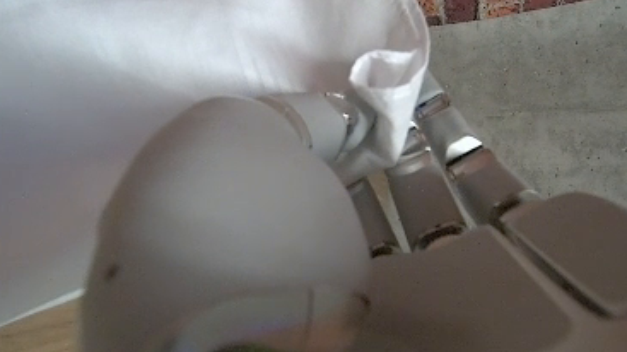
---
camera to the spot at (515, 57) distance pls 79.8 centimetres
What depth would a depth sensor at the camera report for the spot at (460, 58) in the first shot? 84.6 centimetres
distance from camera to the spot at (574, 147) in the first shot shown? 73.1 centimetres
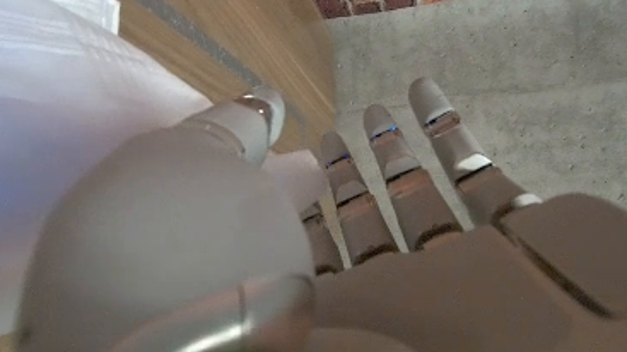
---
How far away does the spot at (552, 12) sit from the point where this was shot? 77.1 centimetres
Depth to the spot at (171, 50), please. 33.1 centimetres
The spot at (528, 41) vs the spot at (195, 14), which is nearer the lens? The spot at (195, 14)
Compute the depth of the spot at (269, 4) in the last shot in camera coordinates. 53.5 centimetres
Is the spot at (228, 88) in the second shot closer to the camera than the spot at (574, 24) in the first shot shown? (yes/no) Yes
